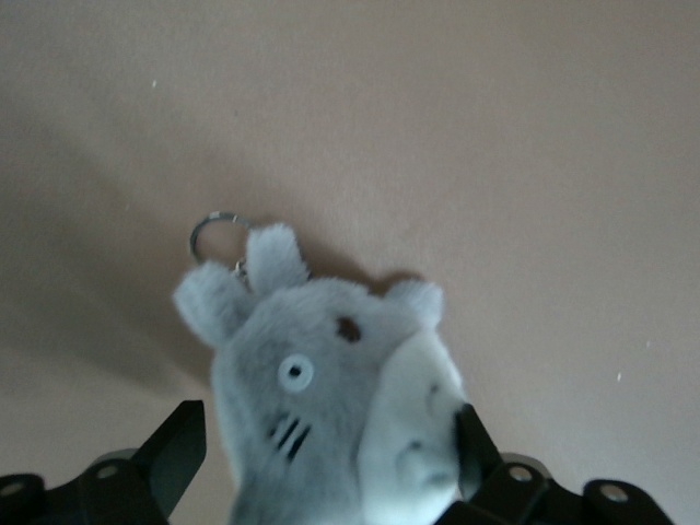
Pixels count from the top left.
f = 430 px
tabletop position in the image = (x=492, y=164)
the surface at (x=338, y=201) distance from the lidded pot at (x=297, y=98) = not found
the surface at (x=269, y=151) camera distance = 15 centimeters
